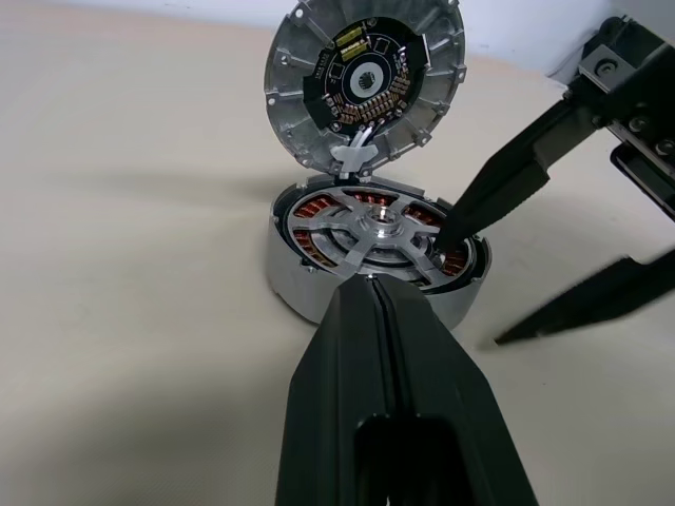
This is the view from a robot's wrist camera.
In terms of distance to the camera, between the spot at (294, 84) and the spot at (20, 409) the larger belongs to the spot at (294, 84).
The depth of the spot at (328, 199) is 0.189 m.
The camera is separated from the spot at (334, 169) by 0.200 m.
